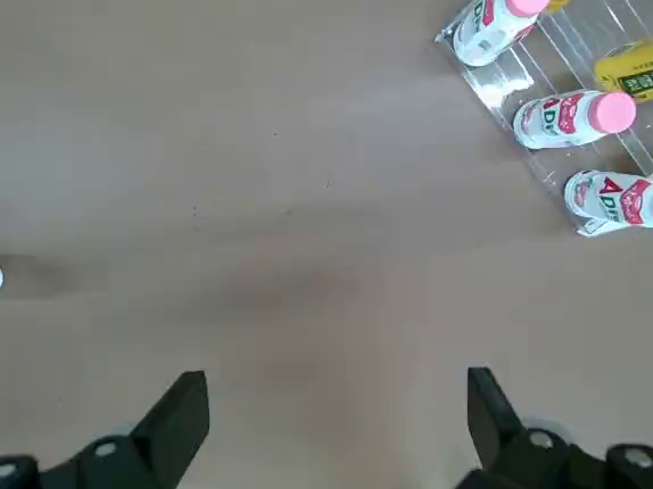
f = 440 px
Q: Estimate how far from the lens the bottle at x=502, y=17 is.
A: around 17.0 inches
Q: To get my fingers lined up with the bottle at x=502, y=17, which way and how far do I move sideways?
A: right by 5.6 inches
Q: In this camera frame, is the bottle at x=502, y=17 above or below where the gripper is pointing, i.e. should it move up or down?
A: up
